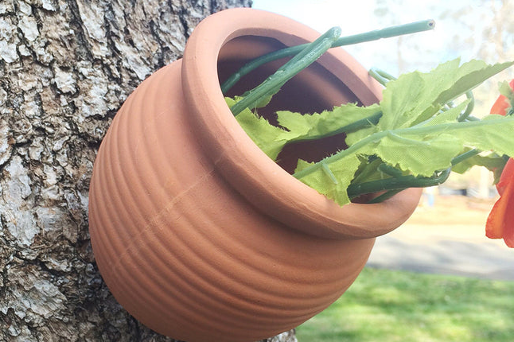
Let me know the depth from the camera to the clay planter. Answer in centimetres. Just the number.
37.6
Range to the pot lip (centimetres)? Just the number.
36.0
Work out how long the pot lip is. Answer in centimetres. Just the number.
10.7
